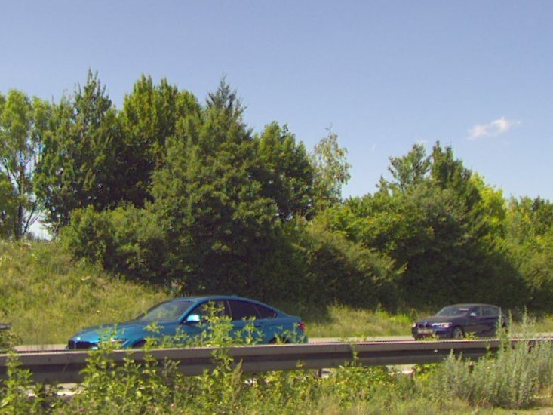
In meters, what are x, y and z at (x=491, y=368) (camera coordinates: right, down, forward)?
(2.74, 2.05, 10.46)

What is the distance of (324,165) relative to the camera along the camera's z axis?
54.7m

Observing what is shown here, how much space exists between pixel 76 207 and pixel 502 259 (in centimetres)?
3109

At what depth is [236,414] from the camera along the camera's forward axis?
754 centimetres

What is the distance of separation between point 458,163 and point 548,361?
42.1 metres

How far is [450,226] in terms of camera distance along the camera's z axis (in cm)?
4945

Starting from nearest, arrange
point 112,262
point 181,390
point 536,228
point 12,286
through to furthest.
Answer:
point 181,390 < point 12,286 < point 112,262 < point 536,228

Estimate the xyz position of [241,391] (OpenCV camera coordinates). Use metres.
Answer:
(-0.39, 1.99, 8.37)

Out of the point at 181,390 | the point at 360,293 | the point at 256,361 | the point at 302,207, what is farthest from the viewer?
the point at 302,207

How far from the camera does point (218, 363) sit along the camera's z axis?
27.4 ft

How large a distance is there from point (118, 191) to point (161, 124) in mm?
4388

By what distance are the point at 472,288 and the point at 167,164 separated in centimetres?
2331

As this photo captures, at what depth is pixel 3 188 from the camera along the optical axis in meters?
38.3

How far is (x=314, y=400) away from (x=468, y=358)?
3.67 metres

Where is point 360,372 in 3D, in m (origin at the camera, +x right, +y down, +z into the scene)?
(1.13, 2.18, 10.56)

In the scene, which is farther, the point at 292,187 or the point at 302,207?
the point at 302,207

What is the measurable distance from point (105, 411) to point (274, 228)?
33.9m

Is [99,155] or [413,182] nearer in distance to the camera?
[99,155]

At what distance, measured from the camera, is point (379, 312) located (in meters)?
41.9

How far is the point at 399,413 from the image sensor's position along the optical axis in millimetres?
8868

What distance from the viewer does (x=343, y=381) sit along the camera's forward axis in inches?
377

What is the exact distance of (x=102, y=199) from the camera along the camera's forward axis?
4048 cm
